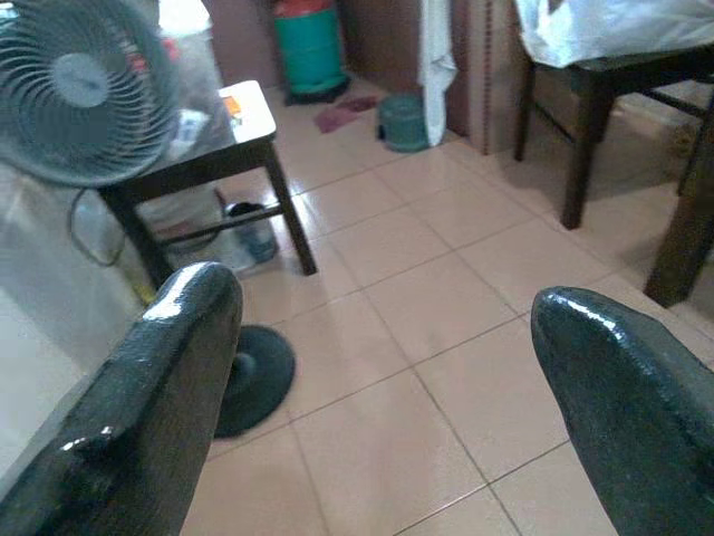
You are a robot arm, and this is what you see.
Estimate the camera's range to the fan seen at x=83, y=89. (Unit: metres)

Approximately 0.538 metres

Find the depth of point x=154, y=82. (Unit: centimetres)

Approximately 59.6 centimetres

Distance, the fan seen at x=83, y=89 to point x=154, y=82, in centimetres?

Approximately 8.8 centimetres

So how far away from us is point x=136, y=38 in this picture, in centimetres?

Approximately 57.0 centimetres

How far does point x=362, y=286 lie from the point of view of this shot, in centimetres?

Approximately 116.3 centimetres

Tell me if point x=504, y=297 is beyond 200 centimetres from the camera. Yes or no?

No

